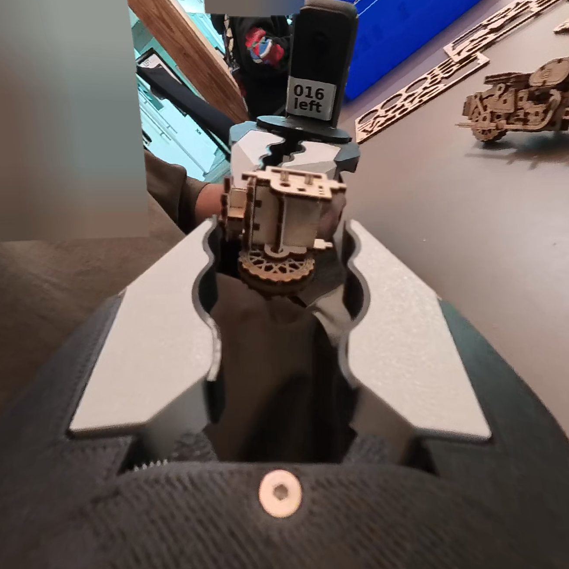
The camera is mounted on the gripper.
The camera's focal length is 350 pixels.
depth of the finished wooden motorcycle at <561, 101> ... 21.3 cm.
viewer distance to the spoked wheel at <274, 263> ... 14.6 cm.
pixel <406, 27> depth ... 52.7 cm.
